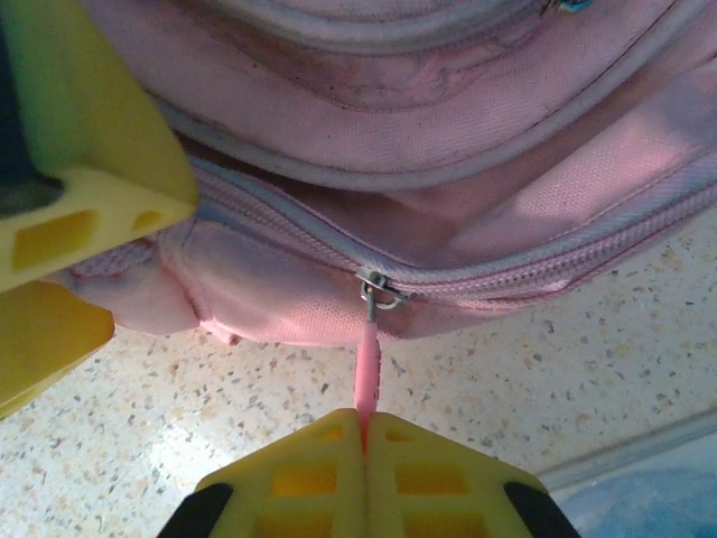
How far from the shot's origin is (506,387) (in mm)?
141

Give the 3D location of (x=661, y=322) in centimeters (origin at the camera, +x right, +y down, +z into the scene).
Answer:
(9.4, 1.5, 13.6)

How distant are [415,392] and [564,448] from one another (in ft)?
0.160

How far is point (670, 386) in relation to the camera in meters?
0.133

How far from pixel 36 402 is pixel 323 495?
0.163m

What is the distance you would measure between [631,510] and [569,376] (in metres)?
0.041

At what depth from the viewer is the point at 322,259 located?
0.105m

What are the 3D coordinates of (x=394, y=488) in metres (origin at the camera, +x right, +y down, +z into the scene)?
(0.005, 0.031, 0.062)

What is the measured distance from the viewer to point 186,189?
0.070 m

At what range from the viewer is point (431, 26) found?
0.101m

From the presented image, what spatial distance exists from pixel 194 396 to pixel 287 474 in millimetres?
100

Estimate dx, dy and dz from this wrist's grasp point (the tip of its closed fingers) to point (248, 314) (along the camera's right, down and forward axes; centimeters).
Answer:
(-3.0, -2.4, 1.9)

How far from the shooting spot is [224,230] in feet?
0.338

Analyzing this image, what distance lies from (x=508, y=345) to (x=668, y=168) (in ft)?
0.234

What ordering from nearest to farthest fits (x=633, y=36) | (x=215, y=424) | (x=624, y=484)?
(x=633, y=36) < (x=624, y=484) < (x=215, y=424)

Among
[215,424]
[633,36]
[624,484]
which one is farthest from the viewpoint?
[215,424]

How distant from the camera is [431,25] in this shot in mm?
101

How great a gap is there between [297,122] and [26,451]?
163mm

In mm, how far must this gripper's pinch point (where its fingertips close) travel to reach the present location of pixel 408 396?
55

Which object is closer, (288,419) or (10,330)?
(10,330)

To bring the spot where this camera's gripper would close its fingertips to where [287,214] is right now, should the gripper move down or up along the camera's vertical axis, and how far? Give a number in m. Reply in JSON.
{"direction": "up", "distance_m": 0.048}

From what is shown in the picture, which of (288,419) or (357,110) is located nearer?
(357,110)

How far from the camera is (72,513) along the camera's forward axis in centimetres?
15.9

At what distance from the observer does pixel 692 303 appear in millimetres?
135

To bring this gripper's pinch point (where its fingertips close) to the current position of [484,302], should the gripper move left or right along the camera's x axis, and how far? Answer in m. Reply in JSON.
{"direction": "right", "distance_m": 0.028}

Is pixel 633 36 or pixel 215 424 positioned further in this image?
pixel 215 424

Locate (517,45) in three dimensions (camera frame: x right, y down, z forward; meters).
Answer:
(0.038, -0.056, 0.106)
